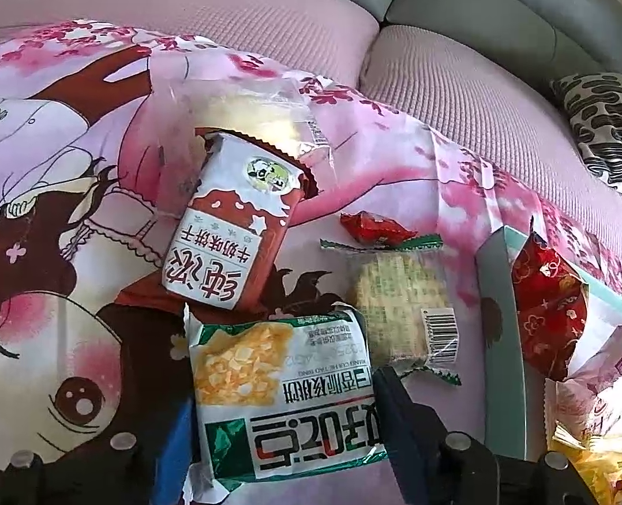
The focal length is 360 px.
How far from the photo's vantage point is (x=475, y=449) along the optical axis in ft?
0.225

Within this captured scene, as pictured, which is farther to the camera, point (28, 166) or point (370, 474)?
point (28, 166)

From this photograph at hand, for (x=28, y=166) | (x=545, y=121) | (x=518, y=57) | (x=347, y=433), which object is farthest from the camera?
(x=518, y=57)

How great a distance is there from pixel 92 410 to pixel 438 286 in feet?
0.509

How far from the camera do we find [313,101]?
0.257 metres

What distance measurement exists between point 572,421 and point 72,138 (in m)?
0.299

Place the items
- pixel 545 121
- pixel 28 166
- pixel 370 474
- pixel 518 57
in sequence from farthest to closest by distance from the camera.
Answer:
pixel 518 57 → pixel 545 121 → pixel 28 166 → pixel 370 474

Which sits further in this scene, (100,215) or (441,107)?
(441,107)

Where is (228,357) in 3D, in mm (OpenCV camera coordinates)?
(-25, 31, 100)

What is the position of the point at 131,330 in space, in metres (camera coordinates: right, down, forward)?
(-0.069, 0.029, 0.123)

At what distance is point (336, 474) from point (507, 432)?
79mm

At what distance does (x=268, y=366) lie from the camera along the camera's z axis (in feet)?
0.332

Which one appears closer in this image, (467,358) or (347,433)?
(347,433)

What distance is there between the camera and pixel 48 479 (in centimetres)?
5.2

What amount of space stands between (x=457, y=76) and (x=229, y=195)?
473 millimetres

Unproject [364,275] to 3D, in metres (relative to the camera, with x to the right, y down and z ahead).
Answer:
(0.023, 0.010, 0.149)

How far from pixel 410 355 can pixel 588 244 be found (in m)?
0.312

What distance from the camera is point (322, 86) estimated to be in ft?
0.920

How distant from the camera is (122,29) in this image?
271mm

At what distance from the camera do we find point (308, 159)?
0.177 meters

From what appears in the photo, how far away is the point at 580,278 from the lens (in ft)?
0.497

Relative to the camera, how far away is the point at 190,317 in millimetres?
107
